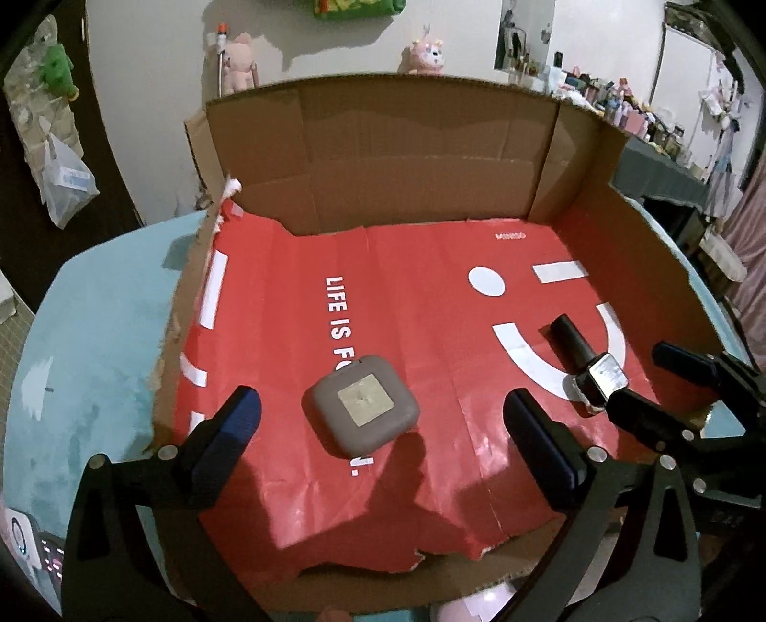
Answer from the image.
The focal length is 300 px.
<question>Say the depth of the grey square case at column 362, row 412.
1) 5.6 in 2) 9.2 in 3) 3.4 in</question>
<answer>1</answer>
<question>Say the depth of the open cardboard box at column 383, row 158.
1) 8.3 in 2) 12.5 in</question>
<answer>1</answer>
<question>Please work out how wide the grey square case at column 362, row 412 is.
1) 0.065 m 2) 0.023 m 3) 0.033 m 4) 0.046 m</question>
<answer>4</answer>
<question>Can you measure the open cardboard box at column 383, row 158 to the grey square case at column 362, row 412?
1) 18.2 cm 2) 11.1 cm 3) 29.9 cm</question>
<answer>1</answer>
